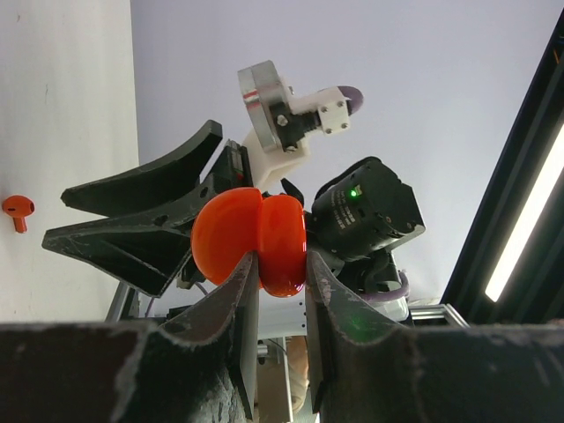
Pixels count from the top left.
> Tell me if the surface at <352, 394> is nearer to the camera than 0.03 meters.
No
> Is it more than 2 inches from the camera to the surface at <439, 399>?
No
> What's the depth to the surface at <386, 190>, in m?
0.230 meters
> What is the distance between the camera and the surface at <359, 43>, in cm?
72.1 centimeters
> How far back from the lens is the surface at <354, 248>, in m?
0.242 meters
